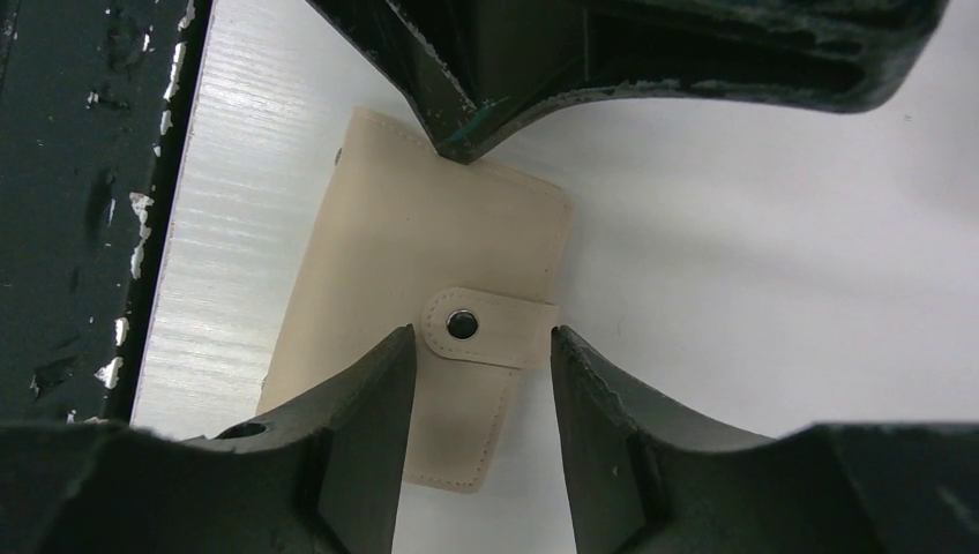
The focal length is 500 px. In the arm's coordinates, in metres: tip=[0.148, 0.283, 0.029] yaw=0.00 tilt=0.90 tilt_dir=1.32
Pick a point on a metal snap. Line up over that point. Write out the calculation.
Metal snap: at (460, 323)
Spot straight below the gripper: (479, 333)
Offset right in the image ≈ -0.006 m
Offset up in the image ≈ 0.003 m
Image right, in the arm's axes = (cos(yaw), sin(yaw)) = (cos(0.00), sin(0.00)) = (1.000, 0.000)
Image up, in the arm's axes = (-sin(yaw), cos(yaw)) = (0.000, 1.000)
Move = offset right × image right + offset up × image up = -0.006 × (1.000, 0.000) + 0.003 × (0.000, 1.000) = (-0.006, 0.003) m
Target = tip + move = (0.148, 0.283) + (-0.006, 0.003) = (0.142, 0.286) m
Distance to move = √((-0.006)² + 0.003²) = 0.007 m
Lined up already (within 0.02 m)? 0.007 < 0.02, so yes
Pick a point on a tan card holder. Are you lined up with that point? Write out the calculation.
Tan card holder: at (440, 233)
Spot straight below the gripper: (479, 333)
Offset right in the image ≈ -0.011 m
Offset up in the image ≈ 0.030 m
Image right, in the arm's axes = (cos(yaw), sin(yaw)) = (cos(0.00), sin(0.00)) = (1.000, 0.000)
Image up, in the arm's axes = (-sin(yaw), cos(yaw)) = (0.000, 1.000)
Move = offset right × image right + offset up × image up = -0.011 × (1.000, 0.000) + 0.030 × (0.000, 1.000) = (-0.011, 0.030) m
Target = tip + move = (0.148, 0.283) + (-0.011, 0.030) = (0.137, 0.313) m
Distance to move = √((-0.011)² + 0.030²) = 0.032 m
Lined up (within 0.02 m)? 0.032 ≥ 0.02, so no
